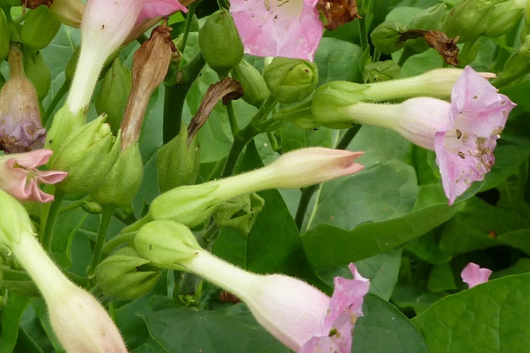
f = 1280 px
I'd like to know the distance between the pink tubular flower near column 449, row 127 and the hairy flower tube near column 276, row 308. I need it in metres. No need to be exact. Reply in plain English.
The vector from the pink tubular flower near column 449, row 127 to the hairy flower tube near column 276, row 308 has a length of 0.07 metres.
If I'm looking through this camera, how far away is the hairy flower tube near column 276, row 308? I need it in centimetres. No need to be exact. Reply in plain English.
The hairy flower tube near column 276, row 308 sits 32 centimetres from the camera.
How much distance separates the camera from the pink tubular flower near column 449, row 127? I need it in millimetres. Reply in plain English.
Measured from the camera, the pink tubular flower near column 449, row 127 is 339 millimetres away.
